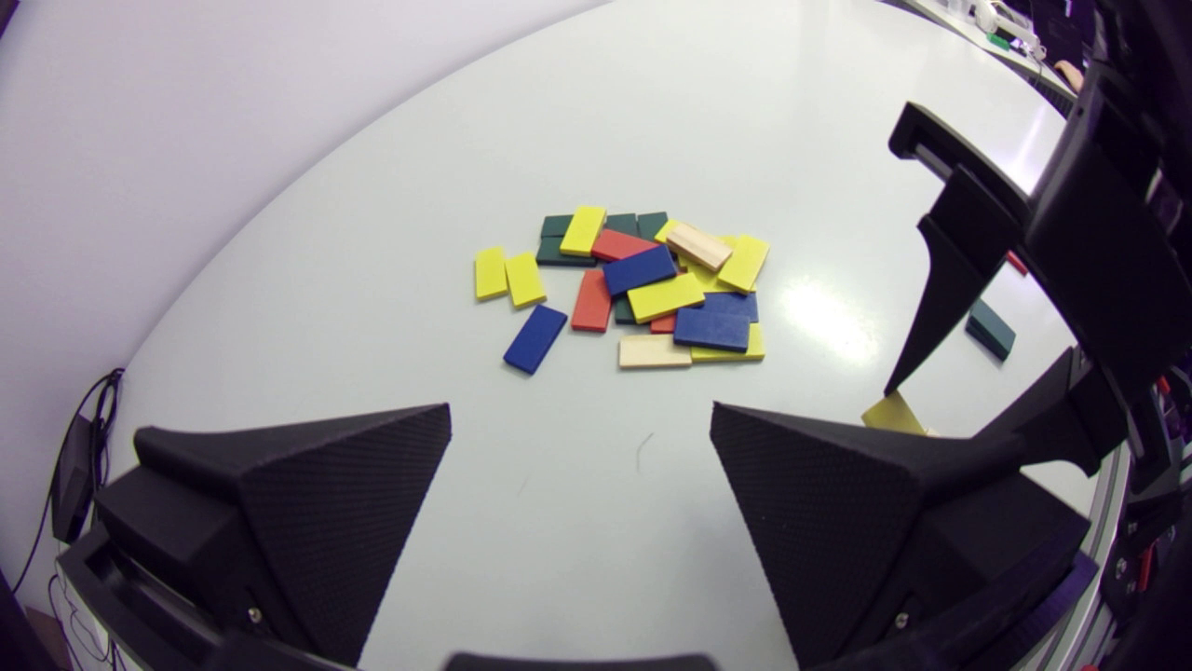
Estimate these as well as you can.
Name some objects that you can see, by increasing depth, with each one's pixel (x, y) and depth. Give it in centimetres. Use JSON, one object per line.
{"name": "blue wooden block", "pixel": [693, 327], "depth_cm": 22.9}
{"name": "blue wooden block", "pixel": [723, 302], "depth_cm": 24.0}
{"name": "beige wooden block", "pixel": [709, 251], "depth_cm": 25.0}
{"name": "blue wooden block", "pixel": [656, 264], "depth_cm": 25.1}
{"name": "red wooden block", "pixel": [591, 311], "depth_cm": 25.5}
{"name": "blue wooden block", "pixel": [544, 324], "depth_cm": 25.7}
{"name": "red wooden block", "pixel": [610, 245], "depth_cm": 27.5}
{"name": "dark green wooden block", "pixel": [548, 253], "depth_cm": 28.8}
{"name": "dark green wooden block", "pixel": [553, 225], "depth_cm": 30.3}

